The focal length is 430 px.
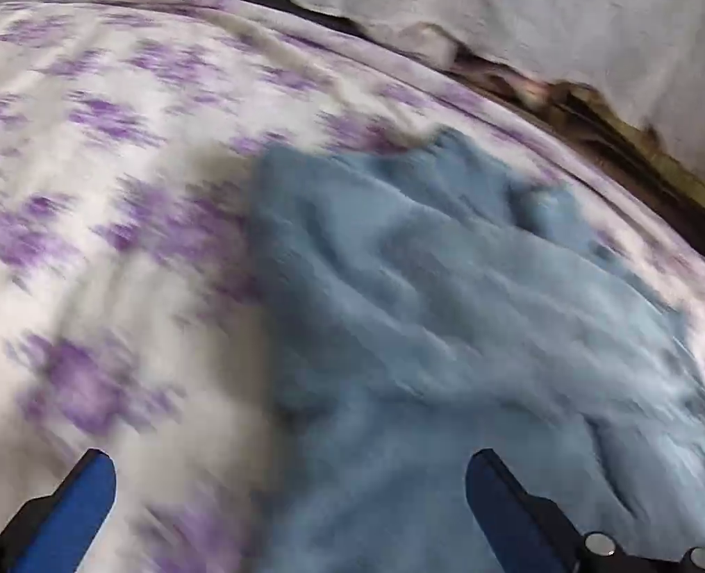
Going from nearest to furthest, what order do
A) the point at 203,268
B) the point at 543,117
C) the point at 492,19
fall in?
1. the point at 203,268
2. the point at 492,19
3. the point at 543,117

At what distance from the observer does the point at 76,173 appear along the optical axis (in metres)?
0.177

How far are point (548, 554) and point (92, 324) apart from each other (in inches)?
6.38

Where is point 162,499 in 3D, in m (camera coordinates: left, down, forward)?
(0.058, 0.066, 0.111)

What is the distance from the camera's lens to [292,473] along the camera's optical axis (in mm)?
129

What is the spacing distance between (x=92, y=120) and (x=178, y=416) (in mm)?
186

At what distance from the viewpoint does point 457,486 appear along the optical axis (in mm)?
140

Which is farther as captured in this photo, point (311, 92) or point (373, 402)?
point (311, 92)

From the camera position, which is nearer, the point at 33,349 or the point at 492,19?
the point at 33,349

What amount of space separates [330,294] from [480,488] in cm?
9.0

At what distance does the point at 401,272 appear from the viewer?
20.4cm

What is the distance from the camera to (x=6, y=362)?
0.110 meters

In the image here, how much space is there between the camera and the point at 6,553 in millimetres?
48

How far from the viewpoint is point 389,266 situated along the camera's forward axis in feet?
0.670

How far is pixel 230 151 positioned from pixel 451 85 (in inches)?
9.84

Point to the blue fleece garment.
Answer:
(442, 367)

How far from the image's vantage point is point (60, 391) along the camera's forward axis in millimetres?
117

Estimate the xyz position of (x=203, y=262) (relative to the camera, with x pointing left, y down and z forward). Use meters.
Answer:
(0.066, -0.012, 0.185)

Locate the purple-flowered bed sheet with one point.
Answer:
(31, 241)
